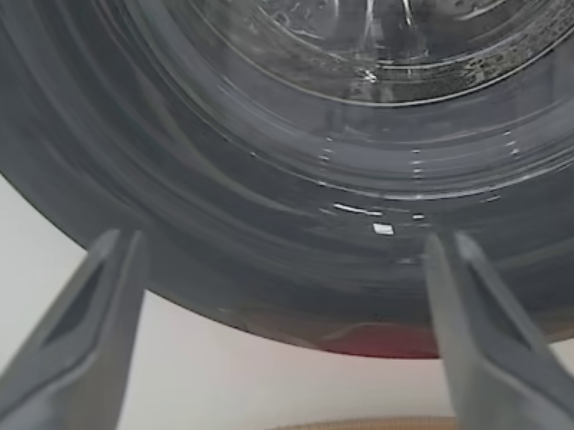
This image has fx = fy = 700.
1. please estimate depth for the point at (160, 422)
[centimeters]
Estimated at 50.6 cm.
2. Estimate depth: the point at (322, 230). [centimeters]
About 37.1 cm.
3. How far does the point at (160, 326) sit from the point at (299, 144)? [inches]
About 6.0 in, straight-line.
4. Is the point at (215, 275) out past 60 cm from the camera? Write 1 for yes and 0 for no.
0
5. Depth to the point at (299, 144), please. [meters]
Close to 0.380 m.
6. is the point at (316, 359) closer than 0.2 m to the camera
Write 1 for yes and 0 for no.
0
